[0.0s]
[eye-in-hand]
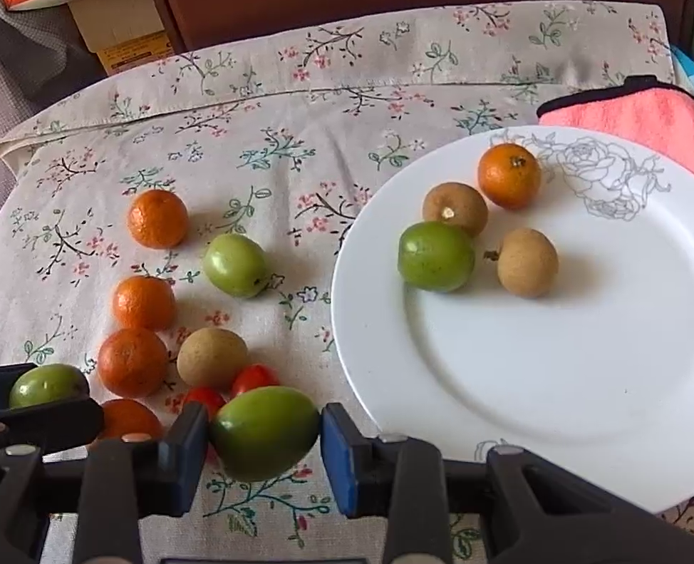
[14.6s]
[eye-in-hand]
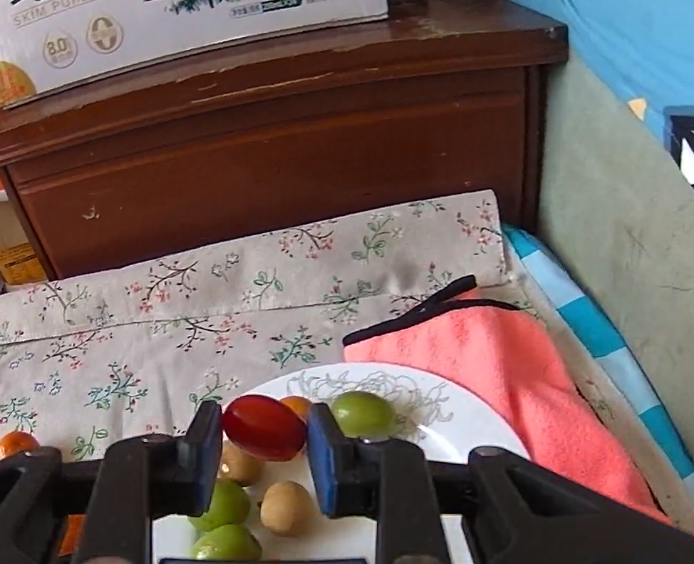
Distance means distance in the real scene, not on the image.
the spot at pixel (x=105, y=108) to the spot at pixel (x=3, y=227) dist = 297 mm.
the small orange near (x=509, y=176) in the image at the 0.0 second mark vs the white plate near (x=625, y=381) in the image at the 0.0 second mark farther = The small orange.
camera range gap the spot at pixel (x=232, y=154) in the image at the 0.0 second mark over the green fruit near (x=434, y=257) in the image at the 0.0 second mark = 111 mm.
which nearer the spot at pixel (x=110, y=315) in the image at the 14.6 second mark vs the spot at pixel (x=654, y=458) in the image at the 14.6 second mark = The spot at pixel (x=654, y=458) in the image at the 14.6 second mark.
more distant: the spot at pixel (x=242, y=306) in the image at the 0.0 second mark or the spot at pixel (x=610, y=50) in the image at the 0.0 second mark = The spot at pixel (x=610, y=50) in the image at the 0.0 second mark.
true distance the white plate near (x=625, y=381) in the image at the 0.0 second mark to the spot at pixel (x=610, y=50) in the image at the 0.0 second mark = 277 mm.
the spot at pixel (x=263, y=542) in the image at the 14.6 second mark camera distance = 244 mm.
